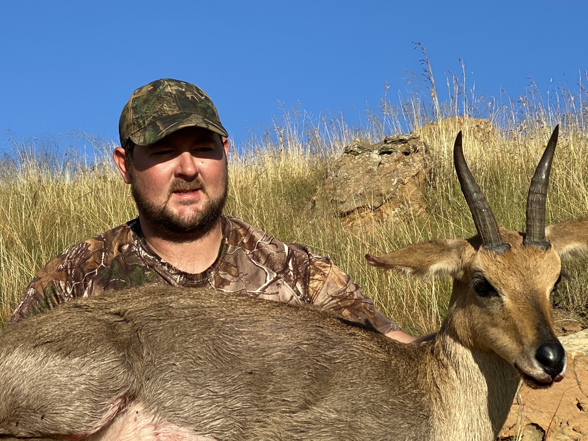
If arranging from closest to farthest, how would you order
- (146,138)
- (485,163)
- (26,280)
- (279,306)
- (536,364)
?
1. (536,364)
2. (279,306)
3. (146,138)
4. (26,280)
5. (485,163)

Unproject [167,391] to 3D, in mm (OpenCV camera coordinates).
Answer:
(-591, 799, 3598)

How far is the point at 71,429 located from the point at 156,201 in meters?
2.10

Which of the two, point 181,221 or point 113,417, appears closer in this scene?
point 113,417

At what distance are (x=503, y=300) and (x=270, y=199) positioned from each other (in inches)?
305

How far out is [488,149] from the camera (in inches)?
475

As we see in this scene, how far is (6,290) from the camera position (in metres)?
7.10

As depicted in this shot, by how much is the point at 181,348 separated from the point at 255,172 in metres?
9.45

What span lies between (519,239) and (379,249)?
443cm

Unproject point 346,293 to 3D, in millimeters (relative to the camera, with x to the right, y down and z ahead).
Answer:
(360, 516, 5554)

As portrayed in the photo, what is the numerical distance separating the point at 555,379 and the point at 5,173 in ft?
39.1

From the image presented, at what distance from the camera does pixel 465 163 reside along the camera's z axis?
348cm

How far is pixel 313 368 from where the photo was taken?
376 centimetres

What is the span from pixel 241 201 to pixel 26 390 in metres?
7.41

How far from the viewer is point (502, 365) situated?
382 centimetres

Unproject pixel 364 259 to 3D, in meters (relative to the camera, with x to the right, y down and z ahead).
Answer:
(0.66, 0.37, 7.53)

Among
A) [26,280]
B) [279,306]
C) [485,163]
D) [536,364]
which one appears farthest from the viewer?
[485,163]

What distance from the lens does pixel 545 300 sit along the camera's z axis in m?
3.56

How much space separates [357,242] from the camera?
8.65 metres

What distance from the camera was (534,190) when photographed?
3.79 meters

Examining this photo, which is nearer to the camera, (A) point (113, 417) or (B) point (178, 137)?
(A) point (113, 417)

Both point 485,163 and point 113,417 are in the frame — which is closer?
point 113,417

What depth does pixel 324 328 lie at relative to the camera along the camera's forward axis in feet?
13.0
